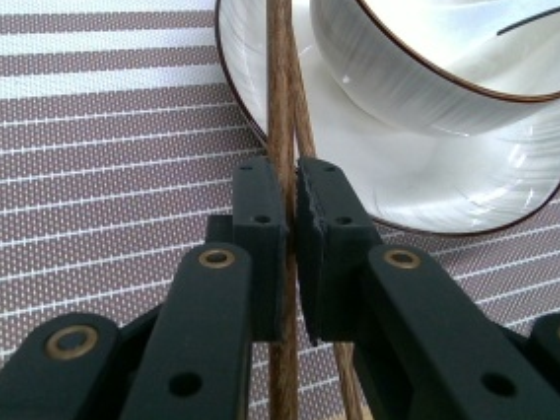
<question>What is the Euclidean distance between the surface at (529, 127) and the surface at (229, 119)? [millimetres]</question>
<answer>154mm.</answer>
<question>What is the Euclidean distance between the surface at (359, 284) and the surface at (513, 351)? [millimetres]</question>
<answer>30mm.</answer>
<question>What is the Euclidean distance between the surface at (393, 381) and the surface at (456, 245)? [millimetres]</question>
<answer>149mm.</answer>
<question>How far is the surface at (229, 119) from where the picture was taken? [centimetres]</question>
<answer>19.6cm.</answer>
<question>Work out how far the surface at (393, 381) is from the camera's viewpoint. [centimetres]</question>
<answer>7.3cm.</answer>
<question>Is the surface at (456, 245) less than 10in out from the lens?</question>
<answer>Yes.</answer>
